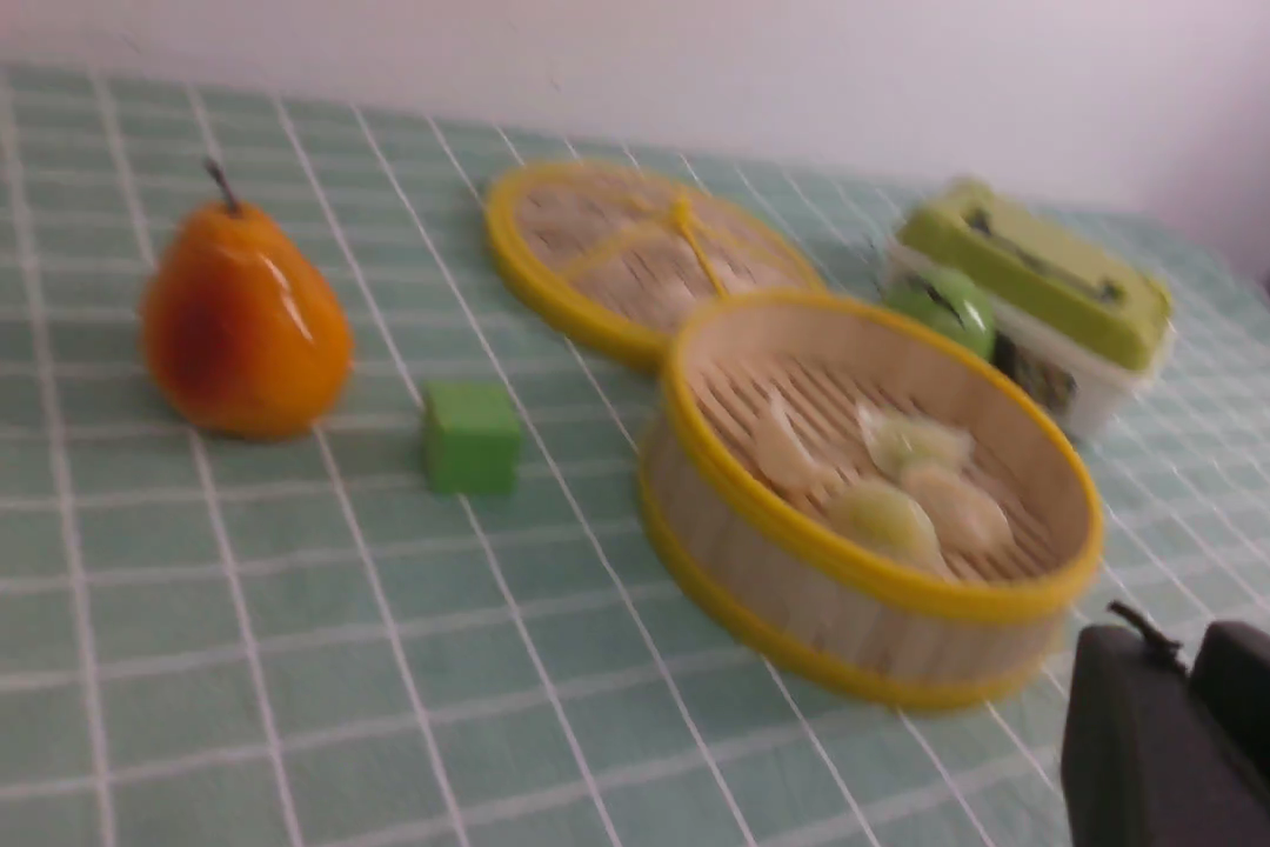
Prompt: the pale dumpling at pixel [969, 519] how wide
Response: Roughly 30 millimetres.

Prompt: Measure the pale dumpling at pixel [969, 519] for me, longest side.
Response: Probably 52 millimetres.

Prompt: What's the camera's distance to the pale dumpling at pixel [969, 519]?
Response: Around 509 millimetres.

